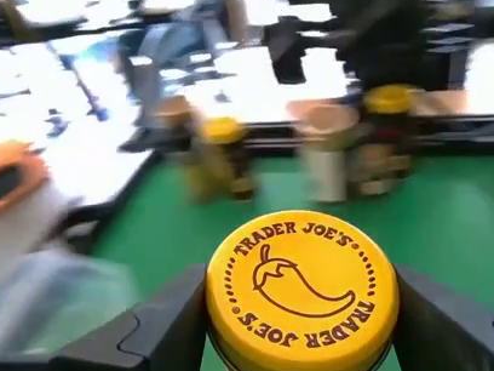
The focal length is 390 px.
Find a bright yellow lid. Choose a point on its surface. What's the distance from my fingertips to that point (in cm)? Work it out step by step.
Where the fingertips would meet: pixel (301, 282), depth ~ 11.0 cm
Bright yellow lid: pixel (222, 130), depth ~ 45.7 cm
Ahead = object depth - fingertip depth = 45.7 - 11.0 = 34.7 cm
Right of the fingertips ~ -6.0 cm
Down from the fingertips ~ -11.6 cm
Straight-line distance = sqrt(ahead**2 + right**2 + down**2) = sqrt(34.7**2 + (-6.0)**2 + (-11.6)**2) = 37.1 cm
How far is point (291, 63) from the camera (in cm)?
31.9
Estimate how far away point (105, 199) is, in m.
0.554
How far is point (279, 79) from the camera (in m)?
0.317
